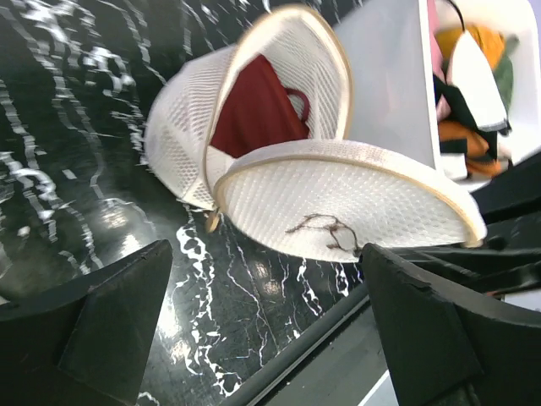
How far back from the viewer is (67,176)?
11.49 inches

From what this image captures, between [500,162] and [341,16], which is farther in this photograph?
[341,16]

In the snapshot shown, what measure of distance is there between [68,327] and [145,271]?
0.150ft

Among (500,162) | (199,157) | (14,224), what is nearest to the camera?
(199,157)

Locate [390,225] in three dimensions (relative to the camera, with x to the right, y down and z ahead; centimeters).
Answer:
(6.6, 1.1, 18.2)

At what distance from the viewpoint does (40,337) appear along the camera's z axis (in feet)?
0.228

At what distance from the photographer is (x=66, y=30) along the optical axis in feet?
0.967

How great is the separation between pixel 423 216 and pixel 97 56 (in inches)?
12.47

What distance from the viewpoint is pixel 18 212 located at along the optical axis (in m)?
0.271

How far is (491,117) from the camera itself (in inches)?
18.17

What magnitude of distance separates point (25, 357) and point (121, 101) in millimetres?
303

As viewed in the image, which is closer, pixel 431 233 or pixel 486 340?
pixel 486 340

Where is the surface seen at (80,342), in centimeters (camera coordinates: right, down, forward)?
(-4.9, 3.5, 8.4)

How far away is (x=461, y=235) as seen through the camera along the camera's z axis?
0.553 feet

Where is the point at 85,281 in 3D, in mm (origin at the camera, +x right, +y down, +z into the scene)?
(-56, 22, 98)

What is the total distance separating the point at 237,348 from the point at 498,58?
0.576 metres

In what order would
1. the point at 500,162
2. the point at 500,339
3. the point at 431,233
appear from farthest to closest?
1. the point at 500,162
2. the point at 431,233
3. the point at 500,339

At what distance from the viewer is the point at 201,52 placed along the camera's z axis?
0.370m

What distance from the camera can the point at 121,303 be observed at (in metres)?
0.105

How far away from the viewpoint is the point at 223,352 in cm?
37.5

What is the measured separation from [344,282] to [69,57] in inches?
17.02

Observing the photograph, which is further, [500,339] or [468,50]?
[468,50]

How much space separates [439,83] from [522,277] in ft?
0.969
